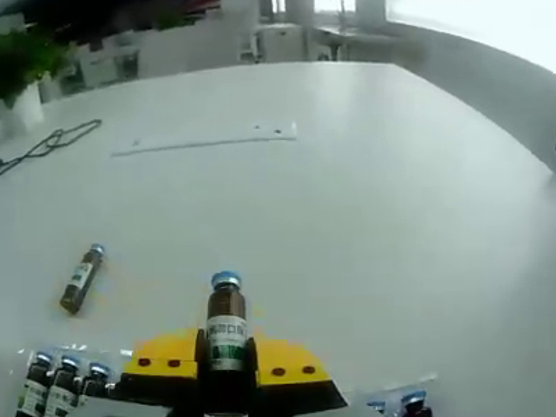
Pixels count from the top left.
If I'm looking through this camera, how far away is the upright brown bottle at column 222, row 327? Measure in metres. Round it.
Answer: approx. 0.11 m
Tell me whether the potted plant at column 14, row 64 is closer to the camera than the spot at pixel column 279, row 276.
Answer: no
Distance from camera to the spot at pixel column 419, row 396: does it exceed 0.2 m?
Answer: no
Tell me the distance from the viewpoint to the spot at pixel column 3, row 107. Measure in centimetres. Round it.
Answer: approx. 51 cm
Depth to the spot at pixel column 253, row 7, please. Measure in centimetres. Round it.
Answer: approx. 371 cm
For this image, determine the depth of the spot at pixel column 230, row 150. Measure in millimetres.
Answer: approx. 400 mm
